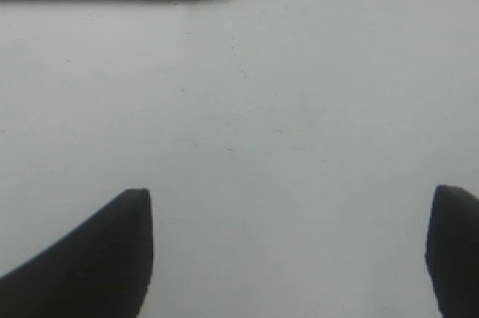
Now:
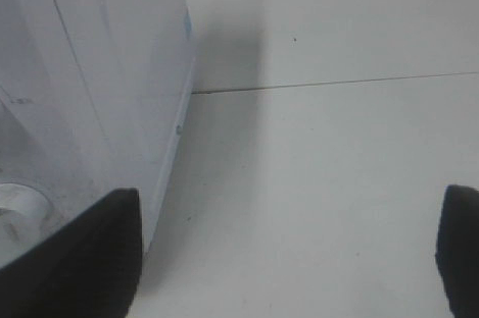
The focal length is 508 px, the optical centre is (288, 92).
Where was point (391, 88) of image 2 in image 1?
out of view
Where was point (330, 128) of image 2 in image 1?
out of view
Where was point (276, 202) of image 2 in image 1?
out of view
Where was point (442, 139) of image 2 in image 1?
out of view
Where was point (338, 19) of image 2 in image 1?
out of view
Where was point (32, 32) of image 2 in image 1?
out of view
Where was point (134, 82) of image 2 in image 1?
out of view
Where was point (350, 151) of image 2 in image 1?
out of view
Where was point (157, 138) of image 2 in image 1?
out of view
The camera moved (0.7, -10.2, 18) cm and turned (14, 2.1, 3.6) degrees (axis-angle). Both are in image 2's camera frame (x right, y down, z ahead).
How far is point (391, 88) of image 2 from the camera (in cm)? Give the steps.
Match in image 1: out of view, so can't triangulate
Depth by eye ~ 56.0 cm
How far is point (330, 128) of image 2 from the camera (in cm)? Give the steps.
Match in image 1: out of view, so can't triangulate
Depth by eye ~ 51.0 cm
